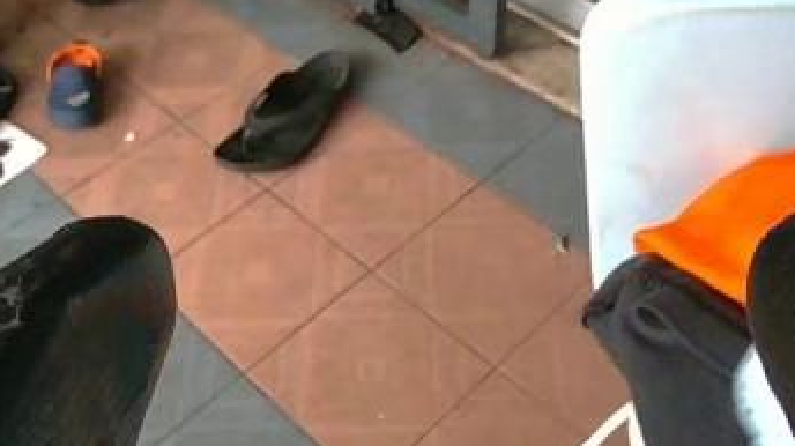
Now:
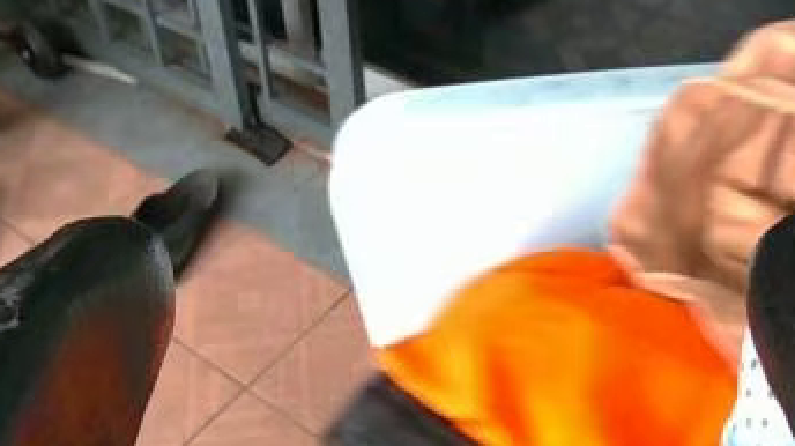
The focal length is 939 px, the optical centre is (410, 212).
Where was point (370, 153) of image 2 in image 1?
[628, 33]
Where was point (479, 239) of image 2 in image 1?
[727, 130]
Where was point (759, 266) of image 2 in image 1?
on the gripper
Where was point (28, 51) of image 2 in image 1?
out of view
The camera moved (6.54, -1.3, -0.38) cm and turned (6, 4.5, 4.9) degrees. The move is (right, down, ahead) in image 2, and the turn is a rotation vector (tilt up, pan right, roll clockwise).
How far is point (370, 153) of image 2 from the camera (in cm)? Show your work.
In image 1: (628, 33)
Lens distortion: small
Without the rotation = (628, 33) rotated by (-6, -4.5, -4.9) degrees = (537, 121)
Parallax in x = 537 - 370 = 167 px
Pixels from centre = 537 - 410 = 127 px
Depth = (focal length * move right - pixels from centre * move ahead) / parallax = (939 * 6.54 - 127 * (-0.38)) / 167 = (6141.06 - (-48.26)) / 167 = 6189.32 / 167 = 37.1 cm
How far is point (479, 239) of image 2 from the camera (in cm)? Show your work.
In image 1: (727, 130)
Lens distortion: small
Without the rotation = (727, 130) rotated by (-6, -4.5, -4.9) degrees = (642, 206)
Parallax in x = 642 - 479 = 163 px
Pixels from centre = 642 - 410 = 232 px
Depth = (focal length * move right - pixels from centre * move ahead) / parallax = (939 * 6.54 - 232 * (-0.38)) / 163 = (6141.06 - (-88.16)) / 163 = 6229.22 / 163 = 38.2 cm
